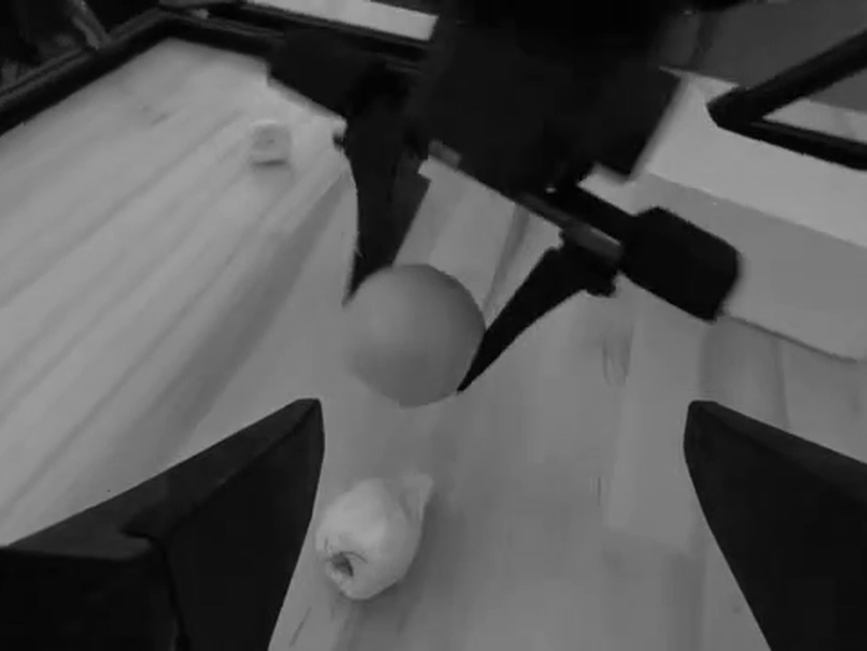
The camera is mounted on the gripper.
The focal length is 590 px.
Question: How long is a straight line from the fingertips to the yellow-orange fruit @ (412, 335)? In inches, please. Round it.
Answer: About 4 inches.

